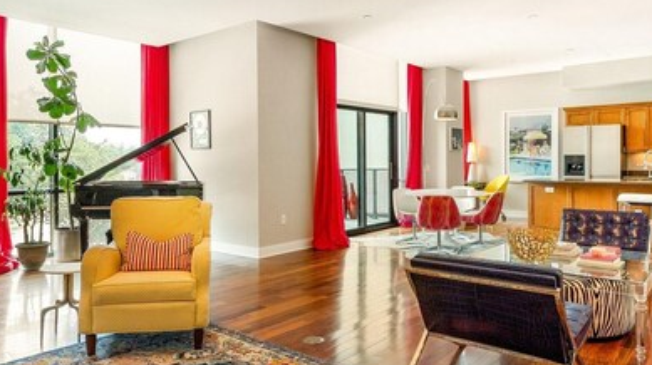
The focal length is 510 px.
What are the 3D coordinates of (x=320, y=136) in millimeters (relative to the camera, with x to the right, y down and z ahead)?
(-70, -673, 7326)

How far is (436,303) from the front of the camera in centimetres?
283

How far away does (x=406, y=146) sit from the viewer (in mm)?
9657

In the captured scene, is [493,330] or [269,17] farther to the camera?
[269,17]

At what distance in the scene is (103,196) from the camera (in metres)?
5.42

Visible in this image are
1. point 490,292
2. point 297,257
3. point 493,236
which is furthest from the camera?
point 493,236

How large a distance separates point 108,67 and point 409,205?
5052mm

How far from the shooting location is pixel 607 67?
9.03 metres

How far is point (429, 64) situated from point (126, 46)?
5.26 m

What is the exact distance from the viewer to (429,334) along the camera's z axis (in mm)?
2976

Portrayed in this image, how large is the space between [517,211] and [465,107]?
244cm

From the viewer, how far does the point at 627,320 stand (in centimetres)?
365

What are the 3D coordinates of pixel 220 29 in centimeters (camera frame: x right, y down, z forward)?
(-141, -205, 669)

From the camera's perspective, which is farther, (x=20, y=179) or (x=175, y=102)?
(x=175, y=102)

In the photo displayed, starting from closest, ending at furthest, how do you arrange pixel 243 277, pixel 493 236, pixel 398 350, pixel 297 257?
pixel 398 350 → pixel 243 277 → pixel 297 257 → pixel 493 236

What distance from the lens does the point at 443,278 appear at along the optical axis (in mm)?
2674

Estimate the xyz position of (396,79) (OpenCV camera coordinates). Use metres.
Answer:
(1.33, -1.95, 9.52)

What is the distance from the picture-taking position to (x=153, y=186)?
5.60m

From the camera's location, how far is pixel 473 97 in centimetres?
1129

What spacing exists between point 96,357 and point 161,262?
0.69 meters

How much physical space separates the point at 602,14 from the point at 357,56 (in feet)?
12.2

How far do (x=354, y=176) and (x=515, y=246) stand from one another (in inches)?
196

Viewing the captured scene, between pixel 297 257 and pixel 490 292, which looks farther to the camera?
pixel 297 257
